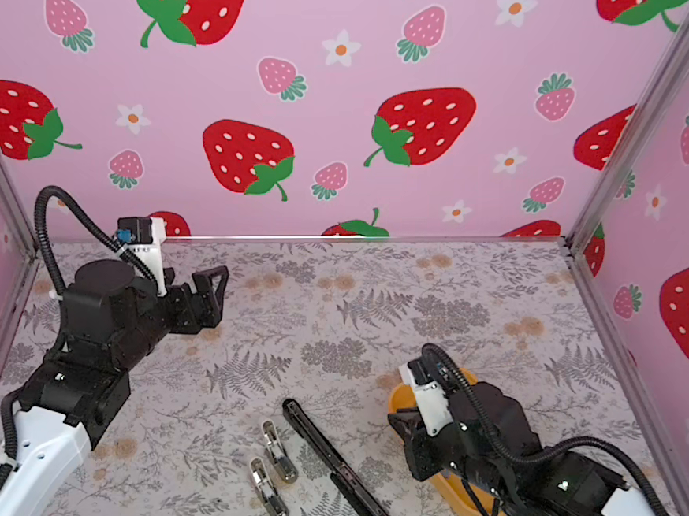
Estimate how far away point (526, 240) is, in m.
1.27
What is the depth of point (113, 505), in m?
0.89
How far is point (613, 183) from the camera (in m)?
1.13
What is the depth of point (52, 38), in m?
0.93
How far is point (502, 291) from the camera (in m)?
1.16
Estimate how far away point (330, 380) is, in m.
1.03
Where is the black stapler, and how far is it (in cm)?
(351, 490), 87.3 cm
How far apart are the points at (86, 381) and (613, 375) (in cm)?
93.2
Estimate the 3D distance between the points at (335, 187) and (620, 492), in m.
0.79
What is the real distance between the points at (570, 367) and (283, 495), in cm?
57.4
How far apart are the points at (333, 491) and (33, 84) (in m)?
0.85
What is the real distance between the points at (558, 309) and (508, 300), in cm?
9.6
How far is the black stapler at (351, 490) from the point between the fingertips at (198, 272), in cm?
40.9
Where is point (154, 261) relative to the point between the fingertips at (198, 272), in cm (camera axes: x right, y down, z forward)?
-3.6, -0.8, -10.0
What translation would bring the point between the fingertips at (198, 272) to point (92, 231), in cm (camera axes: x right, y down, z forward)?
-9.3, -3.7, -14.5
